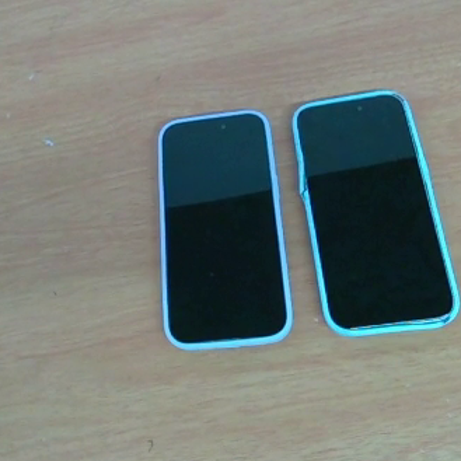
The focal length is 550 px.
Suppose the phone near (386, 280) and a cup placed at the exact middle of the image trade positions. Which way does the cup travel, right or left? Right
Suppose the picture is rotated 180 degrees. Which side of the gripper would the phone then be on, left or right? Left
